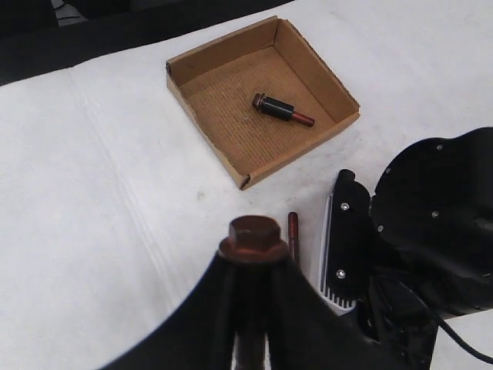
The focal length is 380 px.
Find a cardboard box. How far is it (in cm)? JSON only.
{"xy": [214, 79], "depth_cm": 44.3}
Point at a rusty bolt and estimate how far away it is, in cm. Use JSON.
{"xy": [254, 242], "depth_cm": 10.1}
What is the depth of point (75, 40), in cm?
43.2
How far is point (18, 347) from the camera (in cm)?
30.2
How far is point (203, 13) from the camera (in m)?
0.48
